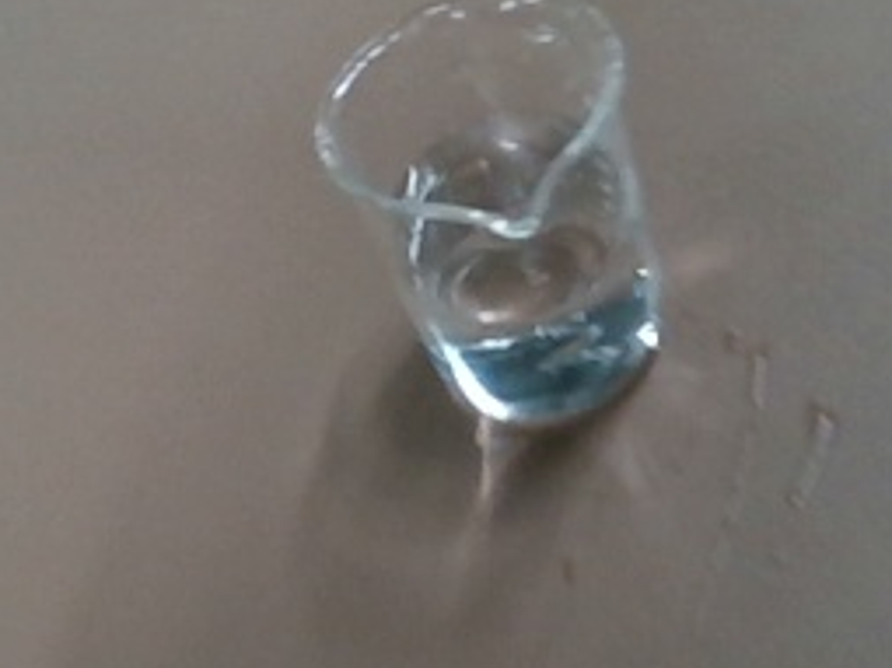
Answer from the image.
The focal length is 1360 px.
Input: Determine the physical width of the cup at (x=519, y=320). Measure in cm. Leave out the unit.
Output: 5.1
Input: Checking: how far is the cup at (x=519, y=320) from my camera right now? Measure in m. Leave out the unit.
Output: 0.230
